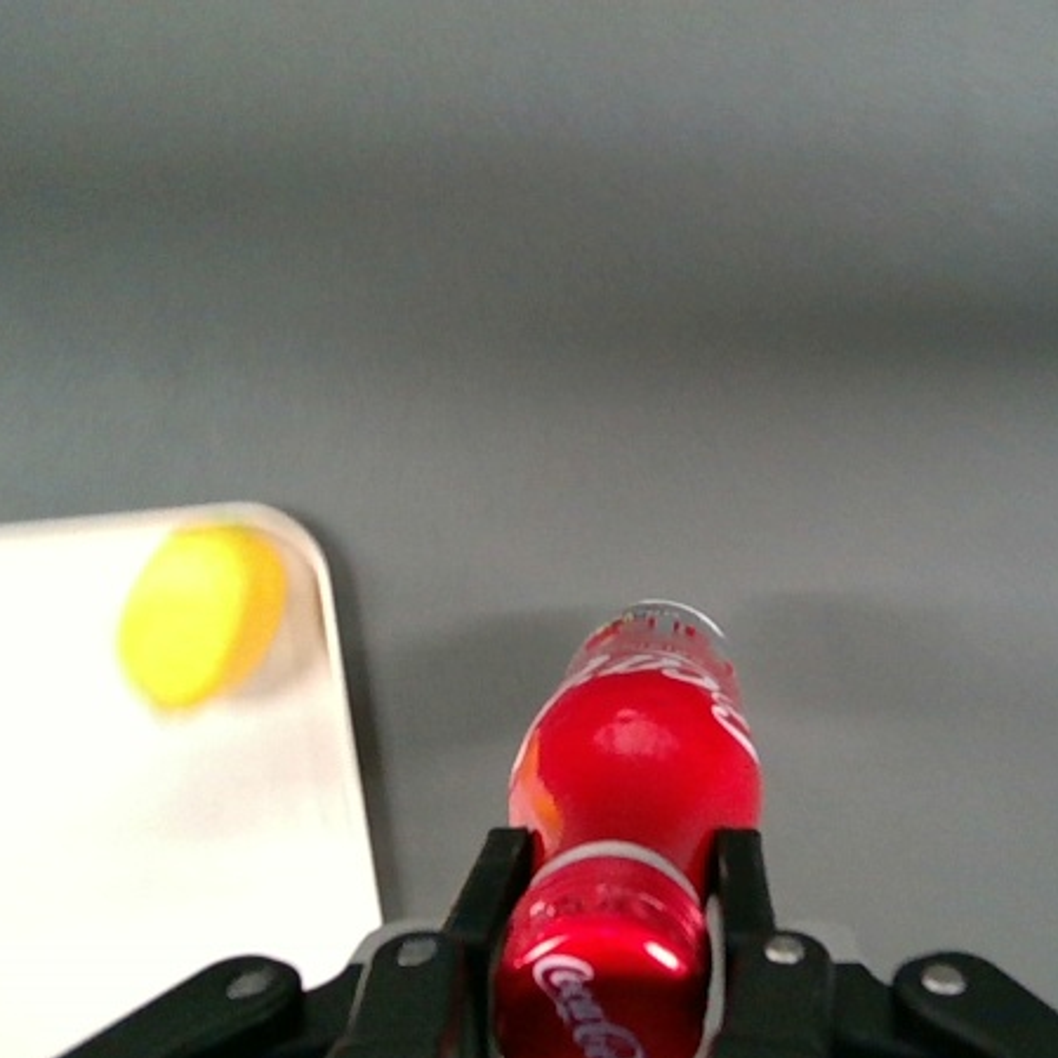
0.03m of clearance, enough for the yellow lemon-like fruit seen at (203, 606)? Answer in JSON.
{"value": false}
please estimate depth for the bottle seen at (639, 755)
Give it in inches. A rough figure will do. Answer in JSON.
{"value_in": 6}
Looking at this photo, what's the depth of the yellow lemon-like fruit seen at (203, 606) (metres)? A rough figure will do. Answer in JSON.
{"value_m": 0.34}
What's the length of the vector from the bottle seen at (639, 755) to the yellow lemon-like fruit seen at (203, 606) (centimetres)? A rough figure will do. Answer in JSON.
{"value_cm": 25}
